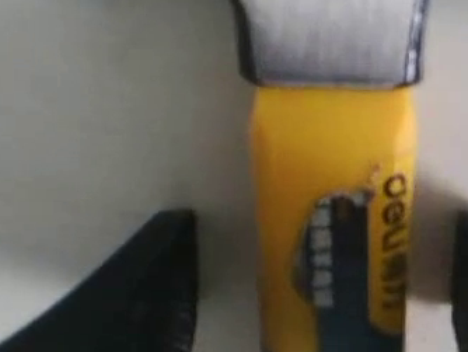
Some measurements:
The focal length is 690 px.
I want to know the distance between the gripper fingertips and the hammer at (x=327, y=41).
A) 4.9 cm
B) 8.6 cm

A) 4.9 cm

